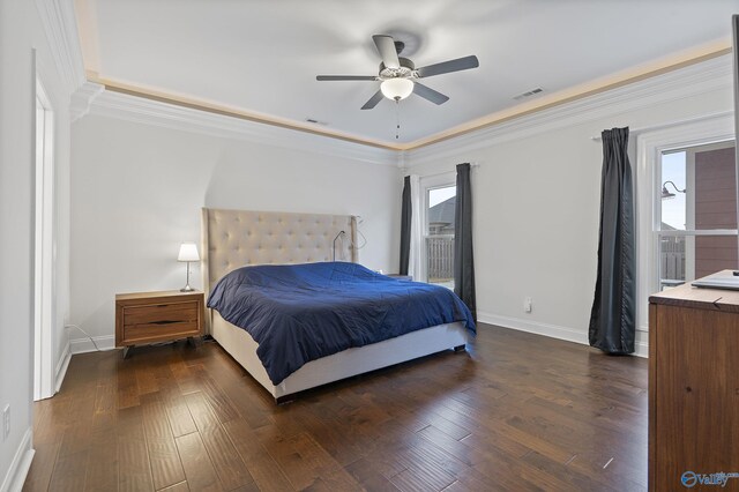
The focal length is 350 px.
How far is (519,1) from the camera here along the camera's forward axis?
2.21 m

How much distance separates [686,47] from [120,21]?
426 cm

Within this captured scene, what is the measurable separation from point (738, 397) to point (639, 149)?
10.4 ft

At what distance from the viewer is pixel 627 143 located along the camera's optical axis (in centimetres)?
333

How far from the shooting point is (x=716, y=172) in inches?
119

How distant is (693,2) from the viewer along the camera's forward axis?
87.4 inches

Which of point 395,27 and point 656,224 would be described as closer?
point 395,27

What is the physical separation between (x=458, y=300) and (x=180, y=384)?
249 cm

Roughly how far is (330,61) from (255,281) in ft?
7.13

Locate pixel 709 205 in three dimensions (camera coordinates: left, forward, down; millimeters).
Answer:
(-3012, 3061, -363)

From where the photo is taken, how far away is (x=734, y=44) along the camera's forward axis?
117 centimetres

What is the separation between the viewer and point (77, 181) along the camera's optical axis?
3328 millimetres

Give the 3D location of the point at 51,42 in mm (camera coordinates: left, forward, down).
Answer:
(2046, 2223, -1311)

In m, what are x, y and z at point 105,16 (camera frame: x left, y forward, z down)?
(1.79, 2.35, -1.56)

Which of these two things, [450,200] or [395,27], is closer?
[395,27]

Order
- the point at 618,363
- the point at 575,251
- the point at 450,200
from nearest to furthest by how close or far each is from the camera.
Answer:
the point at 618,363
the point at 575,251
the point at 450,200

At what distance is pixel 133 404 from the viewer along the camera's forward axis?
231 centimetres

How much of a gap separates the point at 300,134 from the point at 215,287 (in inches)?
88.3

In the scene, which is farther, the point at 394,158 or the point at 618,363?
the point at 394,158

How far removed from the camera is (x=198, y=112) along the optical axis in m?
3.86

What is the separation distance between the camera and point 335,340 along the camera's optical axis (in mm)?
2504

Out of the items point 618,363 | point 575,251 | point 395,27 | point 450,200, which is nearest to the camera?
point 395,27

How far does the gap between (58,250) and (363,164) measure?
3.75 meters
